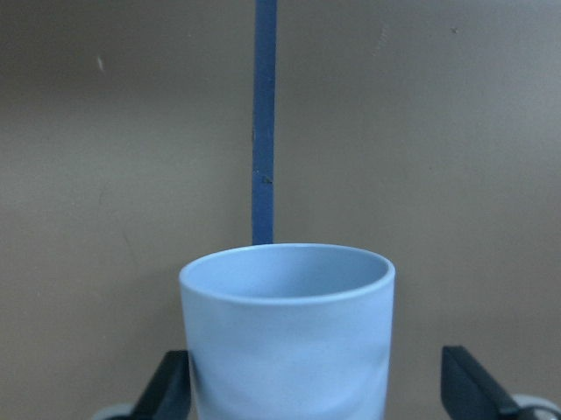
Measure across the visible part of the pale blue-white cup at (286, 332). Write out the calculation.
True size: about 7.9 cm
Endpoints: (186, 332), (390, 332)
Size in pixels = 390 - 186 = 204 px
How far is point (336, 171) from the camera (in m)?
0.197
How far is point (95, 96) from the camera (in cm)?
18.6
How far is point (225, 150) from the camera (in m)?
0.192
